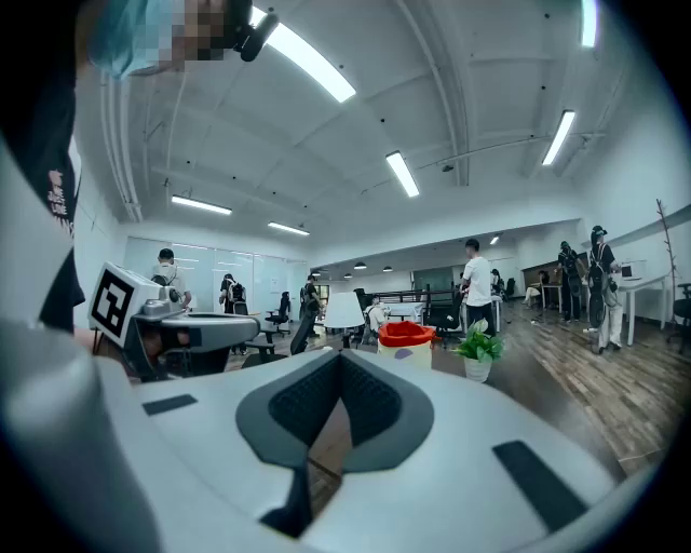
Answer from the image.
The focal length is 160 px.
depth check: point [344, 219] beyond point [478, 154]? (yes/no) yes
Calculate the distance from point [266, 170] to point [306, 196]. A straight line from point [266, 170] to point [306, 196] would be 1.31 meters long.
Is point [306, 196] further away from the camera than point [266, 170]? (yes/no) yes
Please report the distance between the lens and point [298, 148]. Measured from the camera, point [298, 148] is 2.57 meters away.
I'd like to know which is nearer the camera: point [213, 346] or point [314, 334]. Of point [213, 346] and point [314, 334], the one in front from the camera's view is point [213, 346].
